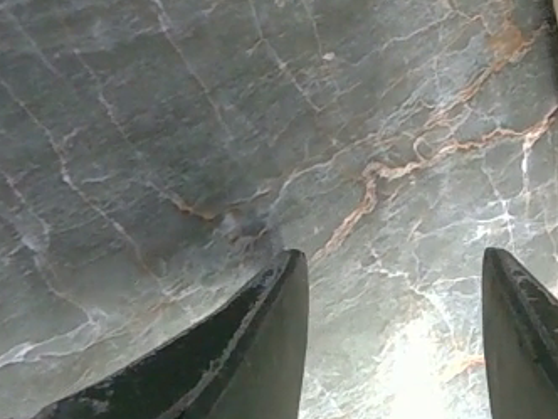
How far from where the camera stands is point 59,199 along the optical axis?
0.132 metres

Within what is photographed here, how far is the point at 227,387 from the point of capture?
83mm

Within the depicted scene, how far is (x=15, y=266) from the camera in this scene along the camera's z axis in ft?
0.437

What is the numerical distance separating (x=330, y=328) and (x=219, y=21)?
7.5 cm

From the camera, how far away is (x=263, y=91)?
14.2 cm

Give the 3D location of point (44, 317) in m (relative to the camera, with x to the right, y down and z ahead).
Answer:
(-0.041, 0.019, 0.139)

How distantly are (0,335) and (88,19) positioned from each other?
0.186ft

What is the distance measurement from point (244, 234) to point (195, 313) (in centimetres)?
1.9

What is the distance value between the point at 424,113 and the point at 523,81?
31 millimetres

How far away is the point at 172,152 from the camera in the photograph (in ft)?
0.454

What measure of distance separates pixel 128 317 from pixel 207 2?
6.1cm

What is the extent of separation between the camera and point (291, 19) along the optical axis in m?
0.139

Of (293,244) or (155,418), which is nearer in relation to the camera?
(155,418)

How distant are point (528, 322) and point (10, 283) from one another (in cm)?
8.7

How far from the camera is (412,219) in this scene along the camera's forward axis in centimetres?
17.0

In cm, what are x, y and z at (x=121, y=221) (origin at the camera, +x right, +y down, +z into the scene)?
(-2.8, 0.2, 13.9)

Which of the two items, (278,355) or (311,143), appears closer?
(278,355)

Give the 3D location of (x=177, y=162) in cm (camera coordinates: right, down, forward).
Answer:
(-1.8, -0.9, 13.9)

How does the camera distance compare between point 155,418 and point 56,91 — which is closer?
point 155,418

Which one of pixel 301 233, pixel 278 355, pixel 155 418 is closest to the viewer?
pixel 155 418

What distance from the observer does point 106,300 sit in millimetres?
143

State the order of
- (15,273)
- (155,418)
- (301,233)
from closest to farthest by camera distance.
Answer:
(155,418)
(15,273)
(301,233)

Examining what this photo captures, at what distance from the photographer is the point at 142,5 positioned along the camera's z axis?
127 mm
